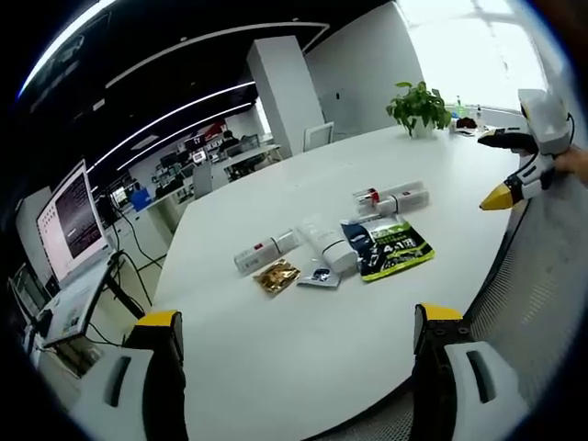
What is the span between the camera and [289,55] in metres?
2.240

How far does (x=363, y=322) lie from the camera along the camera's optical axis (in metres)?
0.189

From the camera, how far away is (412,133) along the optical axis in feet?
2.844

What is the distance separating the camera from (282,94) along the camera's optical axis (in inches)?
96.85

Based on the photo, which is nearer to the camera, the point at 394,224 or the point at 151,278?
the point at 394,224

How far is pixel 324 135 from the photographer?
1445 millimetres

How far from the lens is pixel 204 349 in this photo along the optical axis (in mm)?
202

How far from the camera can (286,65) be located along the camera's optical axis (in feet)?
7.510

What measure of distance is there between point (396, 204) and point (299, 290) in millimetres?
241

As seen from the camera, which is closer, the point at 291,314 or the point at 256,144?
the point at 291,314

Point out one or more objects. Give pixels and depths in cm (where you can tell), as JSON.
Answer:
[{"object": "gold sachet", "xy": [277, 276], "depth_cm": 30.0}, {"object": "small dark sachet", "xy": [320, 275], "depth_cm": 27.5}, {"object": "dark green pouch", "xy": [388, 246], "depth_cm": 27.5}, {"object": "white tube", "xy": [327, 244], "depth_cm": 28.9}, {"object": "red label", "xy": [259, 246], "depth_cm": 34.2}, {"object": "monitor", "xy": [69, 220]}]

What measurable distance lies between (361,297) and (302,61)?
3.397 metres

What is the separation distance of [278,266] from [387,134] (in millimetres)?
1197

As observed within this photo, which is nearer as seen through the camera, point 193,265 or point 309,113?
point 193,265

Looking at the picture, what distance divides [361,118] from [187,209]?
9.813 ft

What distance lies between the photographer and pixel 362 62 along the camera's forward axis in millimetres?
2128

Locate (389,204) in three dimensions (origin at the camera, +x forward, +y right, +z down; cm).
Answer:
(34.5, 17.5, -2.9)

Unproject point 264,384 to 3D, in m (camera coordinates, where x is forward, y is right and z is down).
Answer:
(0.150, -0.037, 0.177)
